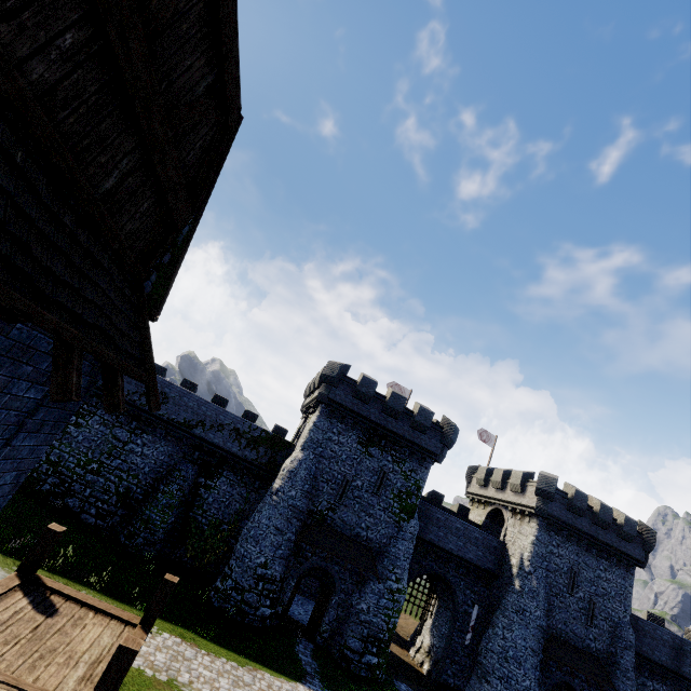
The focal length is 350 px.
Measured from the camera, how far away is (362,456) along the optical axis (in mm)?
25641

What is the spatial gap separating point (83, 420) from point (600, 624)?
41.7 metres

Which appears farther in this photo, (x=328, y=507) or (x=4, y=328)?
(x=328, y=507)

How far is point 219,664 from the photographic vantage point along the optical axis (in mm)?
15086

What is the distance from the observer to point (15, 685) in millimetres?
5305

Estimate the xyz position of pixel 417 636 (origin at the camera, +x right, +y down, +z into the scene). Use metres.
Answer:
(6.21, 25.15, 29.86)

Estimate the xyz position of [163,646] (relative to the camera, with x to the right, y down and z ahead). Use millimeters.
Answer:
(-7660, 12660, 14547)

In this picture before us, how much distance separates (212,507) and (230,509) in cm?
129

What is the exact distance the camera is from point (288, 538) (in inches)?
886

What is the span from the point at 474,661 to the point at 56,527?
32086 millimetres

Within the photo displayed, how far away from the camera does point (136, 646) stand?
5.82 m

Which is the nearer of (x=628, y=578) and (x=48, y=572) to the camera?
(x=48, y=572)

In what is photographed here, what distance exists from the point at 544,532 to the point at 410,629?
749 inches

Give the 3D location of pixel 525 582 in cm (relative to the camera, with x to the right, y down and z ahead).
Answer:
(1363, 1796, 2619)

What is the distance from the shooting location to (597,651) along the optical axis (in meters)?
26.1

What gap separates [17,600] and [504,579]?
31.7m

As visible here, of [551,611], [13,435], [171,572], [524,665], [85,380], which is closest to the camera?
[13,435]

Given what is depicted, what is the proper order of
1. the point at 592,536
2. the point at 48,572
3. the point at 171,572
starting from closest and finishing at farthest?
the point at 48,572
the point at 171,572
the point at 592,536

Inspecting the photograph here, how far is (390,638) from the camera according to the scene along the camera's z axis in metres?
22.5

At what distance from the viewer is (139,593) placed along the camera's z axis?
57.4ft

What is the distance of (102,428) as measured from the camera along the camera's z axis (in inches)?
974

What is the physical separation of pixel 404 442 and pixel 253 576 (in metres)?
13.2

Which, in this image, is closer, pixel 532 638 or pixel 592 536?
pixel 532 638
